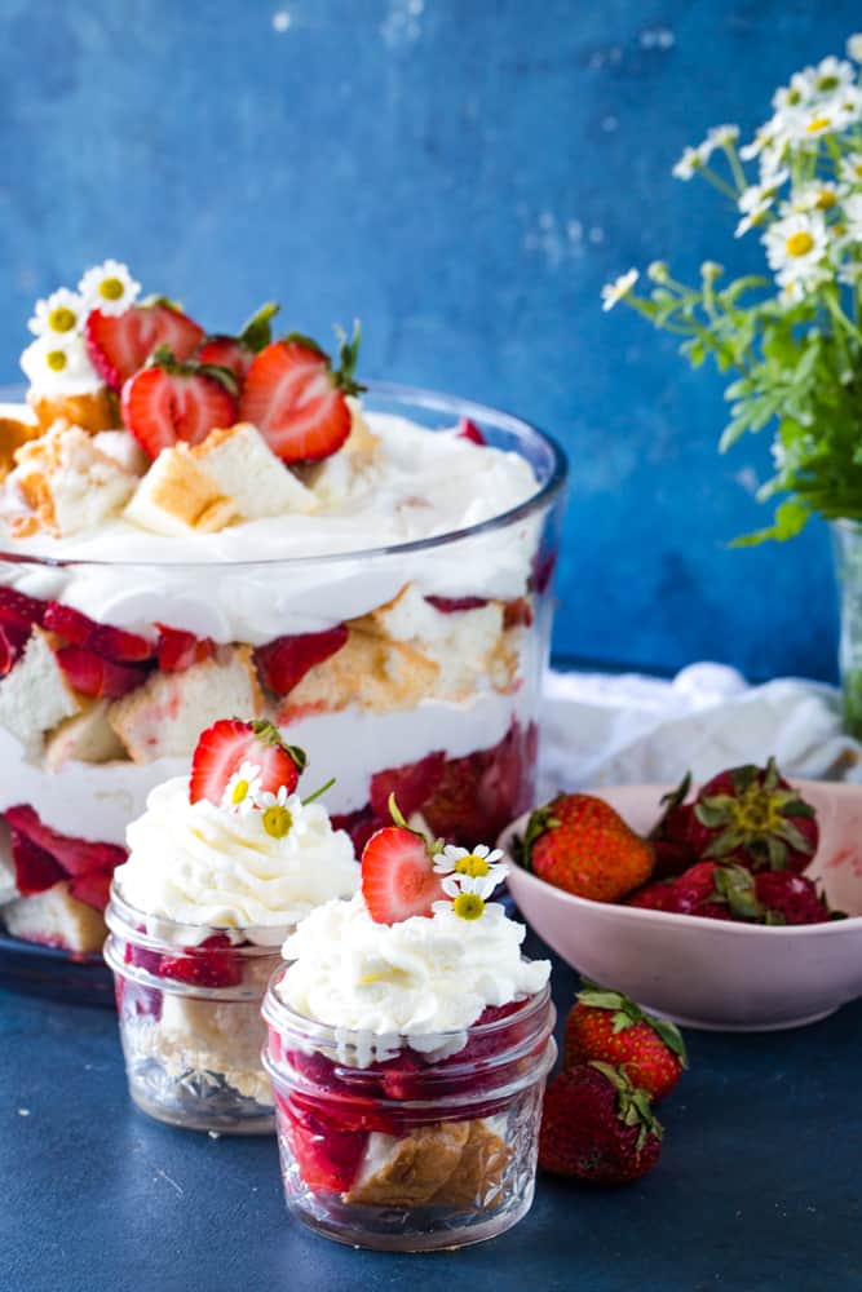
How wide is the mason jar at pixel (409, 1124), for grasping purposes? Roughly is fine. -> The real-world width of the mason jar at pixel (409, 1124) is close to 63 millimetres.
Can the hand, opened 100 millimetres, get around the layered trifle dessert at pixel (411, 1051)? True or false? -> True
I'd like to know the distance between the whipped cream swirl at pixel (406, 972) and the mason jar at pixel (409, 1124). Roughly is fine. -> A straight line from the whipped cream swirl at pixel (406, 972) to the mason jar at pixel (409, 1124) would be 36 millimetres long.
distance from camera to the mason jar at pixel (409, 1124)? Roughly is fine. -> The mason jar at pixel (409, 1124) lies at roughly 647 millimetres from the camera.
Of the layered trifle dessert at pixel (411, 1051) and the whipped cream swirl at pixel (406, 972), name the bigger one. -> Between the layered trifle dessert at pixel (411, 1051) and the whipped cream swirl at pixel (406, 972), the physically larger object is the layered trifle dessert.
